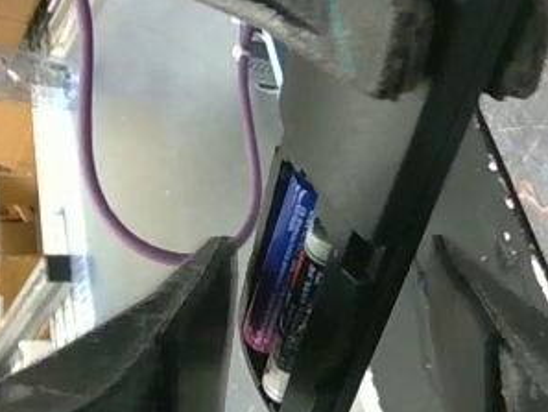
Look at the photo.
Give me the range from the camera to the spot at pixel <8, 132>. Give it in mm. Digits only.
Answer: 2681
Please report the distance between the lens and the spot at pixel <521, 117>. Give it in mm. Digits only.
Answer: 297
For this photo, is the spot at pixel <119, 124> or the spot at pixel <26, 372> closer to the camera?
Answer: spot at pixel <26, 372>
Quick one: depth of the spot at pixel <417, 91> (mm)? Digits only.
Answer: 89
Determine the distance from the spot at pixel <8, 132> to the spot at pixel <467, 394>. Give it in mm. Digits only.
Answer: 2771
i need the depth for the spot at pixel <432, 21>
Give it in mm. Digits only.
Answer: 78
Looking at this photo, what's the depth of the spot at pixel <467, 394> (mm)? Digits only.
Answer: 107
